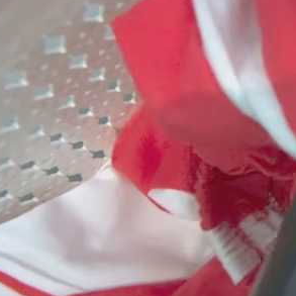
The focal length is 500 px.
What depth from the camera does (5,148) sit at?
158 mm

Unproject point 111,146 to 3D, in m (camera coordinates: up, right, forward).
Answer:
(0.001, -0.012, 0.198)

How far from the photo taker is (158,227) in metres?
0.20

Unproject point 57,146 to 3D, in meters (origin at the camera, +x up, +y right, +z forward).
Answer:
(0.001, -0.026, 0.176)

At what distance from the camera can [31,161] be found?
0.566ft

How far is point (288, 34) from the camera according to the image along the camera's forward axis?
0.11m

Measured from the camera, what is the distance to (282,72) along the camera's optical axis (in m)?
0.10

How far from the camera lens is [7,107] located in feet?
0.47

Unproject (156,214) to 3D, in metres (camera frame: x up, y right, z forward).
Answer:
(-0.025, 0.004, 0.198)

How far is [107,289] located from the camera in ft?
0.62

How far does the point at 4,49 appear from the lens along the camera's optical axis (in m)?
0.12

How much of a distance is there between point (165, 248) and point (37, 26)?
99 mm

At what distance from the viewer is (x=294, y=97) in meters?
0.10
